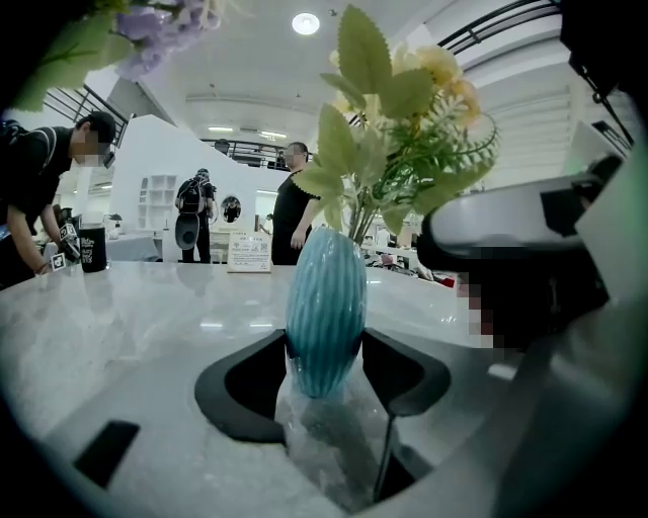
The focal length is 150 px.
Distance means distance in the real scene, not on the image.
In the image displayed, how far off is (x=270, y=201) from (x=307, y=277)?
230.12 inches

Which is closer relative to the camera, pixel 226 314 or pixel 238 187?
pixel 226 314

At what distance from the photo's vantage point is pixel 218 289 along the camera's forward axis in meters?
0.26

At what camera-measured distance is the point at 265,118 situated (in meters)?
5.01

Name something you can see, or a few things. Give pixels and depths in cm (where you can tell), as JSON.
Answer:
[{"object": "vase", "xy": [326, 308], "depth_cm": 8.2}, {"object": "table", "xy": [120, 335]}, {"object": "flowers", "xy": [404, 111]}]

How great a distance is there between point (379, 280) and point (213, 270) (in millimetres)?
490

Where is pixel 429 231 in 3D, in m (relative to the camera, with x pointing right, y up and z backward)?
(0.053, 0.012, -0.068)

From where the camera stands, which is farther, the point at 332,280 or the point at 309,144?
the point at 309,144

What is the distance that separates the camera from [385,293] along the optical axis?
0.34 metres

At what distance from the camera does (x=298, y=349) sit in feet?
0.31

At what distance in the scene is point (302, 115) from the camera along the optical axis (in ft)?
16.36

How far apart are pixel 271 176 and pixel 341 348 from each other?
17.637 feet

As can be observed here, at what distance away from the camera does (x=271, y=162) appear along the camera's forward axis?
461.7cm

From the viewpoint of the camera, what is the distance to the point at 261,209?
5.08 m

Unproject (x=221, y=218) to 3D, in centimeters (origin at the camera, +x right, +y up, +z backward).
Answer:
(-214.7, 76.2, -280.9)

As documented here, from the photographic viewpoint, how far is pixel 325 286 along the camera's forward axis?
0.08 meters

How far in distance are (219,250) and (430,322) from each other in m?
3.36

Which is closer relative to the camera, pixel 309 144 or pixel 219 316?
pixel 219 316
